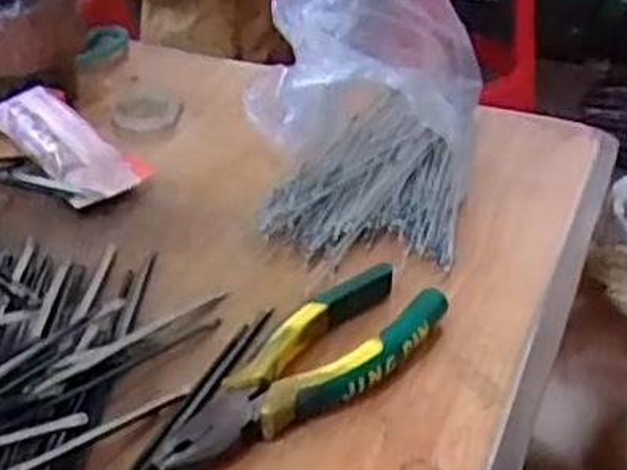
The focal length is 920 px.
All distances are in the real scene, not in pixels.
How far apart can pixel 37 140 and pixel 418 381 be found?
0.301 meters

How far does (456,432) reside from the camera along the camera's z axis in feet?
1.283

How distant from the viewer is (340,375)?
405 millimetres

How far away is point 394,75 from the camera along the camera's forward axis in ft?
1.720

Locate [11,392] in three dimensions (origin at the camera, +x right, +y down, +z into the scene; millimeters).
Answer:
(-121, 64, 376)

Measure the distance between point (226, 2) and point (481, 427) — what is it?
5.218 feet

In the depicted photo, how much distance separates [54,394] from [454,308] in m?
0.194

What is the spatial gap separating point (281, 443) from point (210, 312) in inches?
3.73

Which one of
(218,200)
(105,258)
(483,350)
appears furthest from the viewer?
(218,200)

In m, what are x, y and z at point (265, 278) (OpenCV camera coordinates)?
(-0.025, 0.023, 0.484)

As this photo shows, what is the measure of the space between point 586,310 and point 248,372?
42.2 centimetres

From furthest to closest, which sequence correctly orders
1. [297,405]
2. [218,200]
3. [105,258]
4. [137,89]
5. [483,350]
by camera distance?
[137,89]
[218,200]
[105,258]
[483,350]
[297,405]

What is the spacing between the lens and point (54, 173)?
1.801 feet

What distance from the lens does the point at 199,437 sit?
37.4cm

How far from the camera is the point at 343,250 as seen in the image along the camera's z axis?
0.503 meters

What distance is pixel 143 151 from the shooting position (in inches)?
24.08

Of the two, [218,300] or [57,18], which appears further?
[57,18]

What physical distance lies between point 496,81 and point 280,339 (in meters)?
1.548

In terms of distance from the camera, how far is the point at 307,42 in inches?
22.60

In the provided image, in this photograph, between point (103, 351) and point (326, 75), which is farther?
point (326, 75)

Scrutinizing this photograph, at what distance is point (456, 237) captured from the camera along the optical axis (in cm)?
52.5

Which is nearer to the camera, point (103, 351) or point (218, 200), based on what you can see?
point (103, 351)

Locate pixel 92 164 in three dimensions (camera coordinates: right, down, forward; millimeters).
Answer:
(-130, -42, 546)
